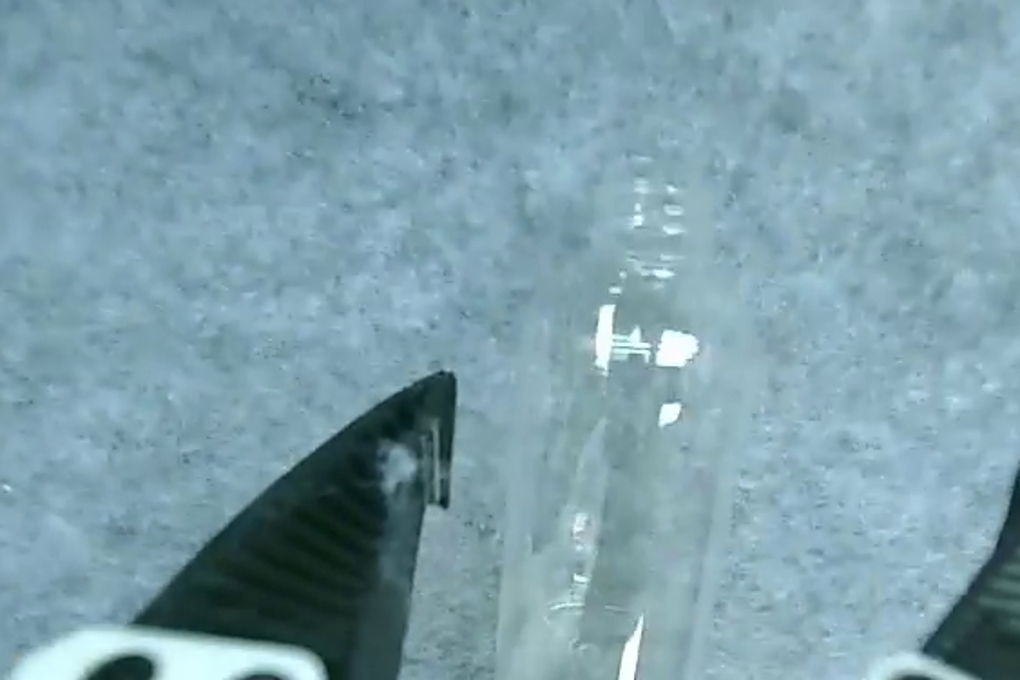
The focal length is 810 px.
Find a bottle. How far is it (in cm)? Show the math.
Pixel: (629, 428)
Edge pixels: (522, 407), (735, 450)
Size in pixels = √((735 - 522)² + (450 - 407)²) = 217 px
True size ≈ 4.7 cm
Depth = focal length × true size / size in pixels = 810 × 4.7 / 217 = 17.5 cm
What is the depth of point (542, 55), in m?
0.144
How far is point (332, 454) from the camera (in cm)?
10.4
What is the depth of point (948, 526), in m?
0.182
